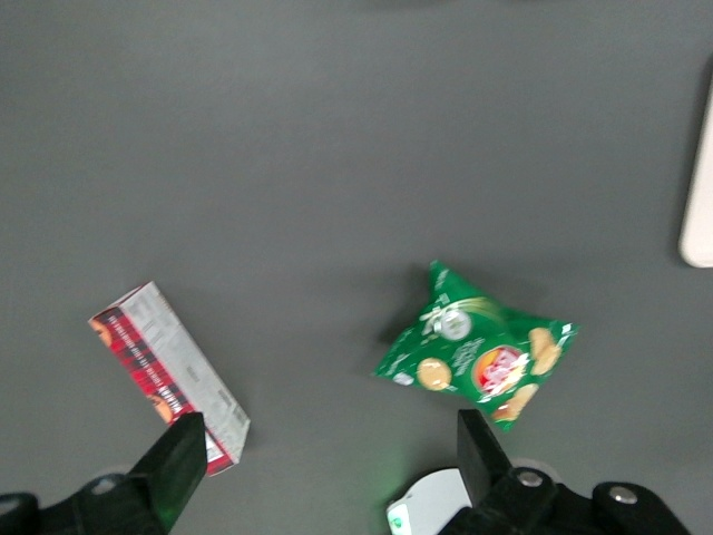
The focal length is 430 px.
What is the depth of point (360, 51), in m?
0.469
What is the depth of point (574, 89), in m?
0.484
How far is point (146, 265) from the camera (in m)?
0.539
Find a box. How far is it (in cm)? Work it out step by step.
Location: (167, 377)
Opposite edges: (118, 299), (235, 464)
Size in the image = √((235 − 118)² + (464 − 299)²) = 202 px
Physical size ≈ 24.4 cm
Distance from the camera = focal length × physical size ÷ size in the image = 430 × 24.4 ÷ 202 = 51.9 cm
